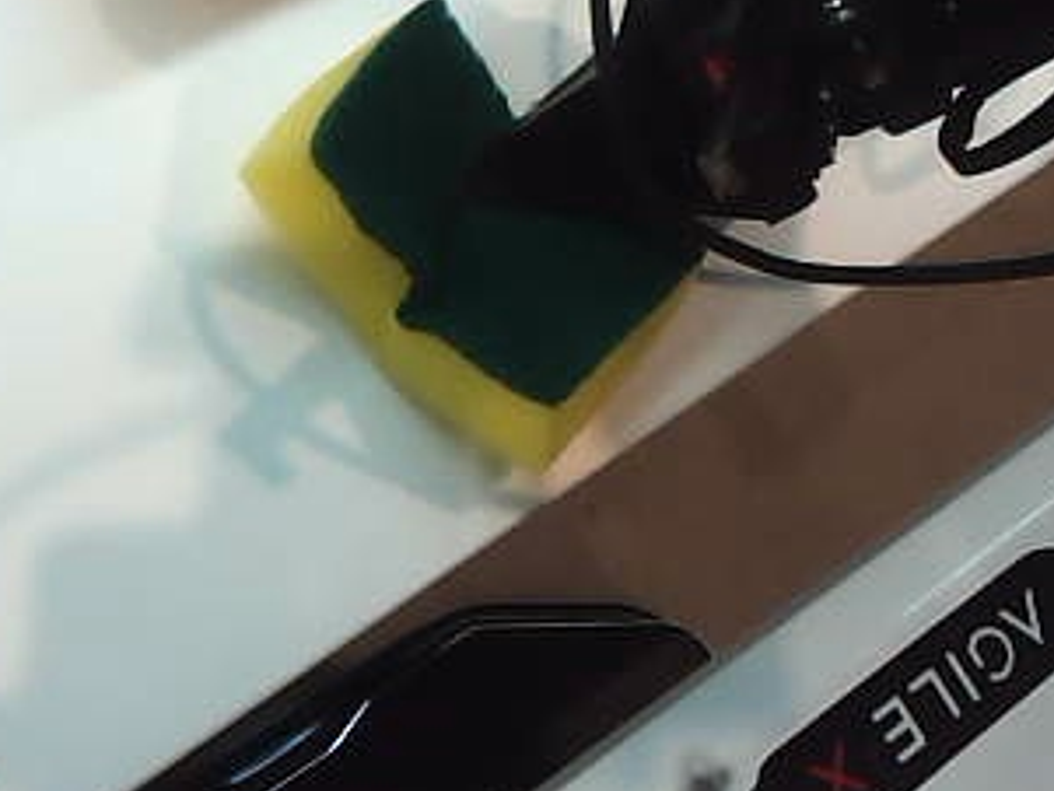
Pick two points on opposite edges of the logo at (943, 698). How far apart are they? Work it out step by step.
True span ≈ 2.6 cm
Edge pixels: (905, 653), (975, 736)
Span in pixels = √((975 − 905)² + (736 − 653)²) = 109 px
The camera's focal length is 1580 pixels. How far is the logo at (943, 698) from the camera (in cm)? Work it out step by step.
Depth = focal length × true span / span in pixels = 1580 × 2.6 / 109 = 37.7 cm
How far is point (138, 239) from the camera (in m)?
0.37
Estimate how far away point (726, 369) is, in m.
0.41
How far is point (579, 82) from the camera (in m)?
0.37
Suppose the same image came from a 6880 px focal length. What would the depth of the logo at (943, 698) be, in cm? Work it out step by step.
Depth = focal length × true span / span in pixels = 6880 × 2.6 / 109 = 164.1 cm
